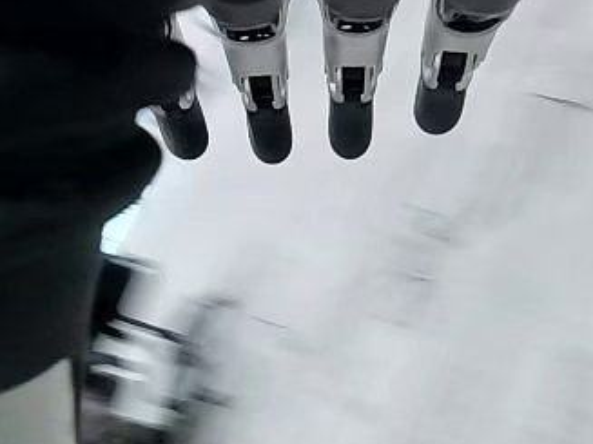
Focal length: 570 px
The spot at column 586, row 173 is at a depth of 96 cm.
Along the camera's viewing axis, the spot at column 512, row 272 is 99 cm out.
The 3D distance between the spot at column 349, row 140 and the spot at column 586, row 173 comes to 90 cm.
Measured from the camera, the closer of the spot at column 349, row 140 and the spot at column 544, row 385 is the spot at column 349, row 140.
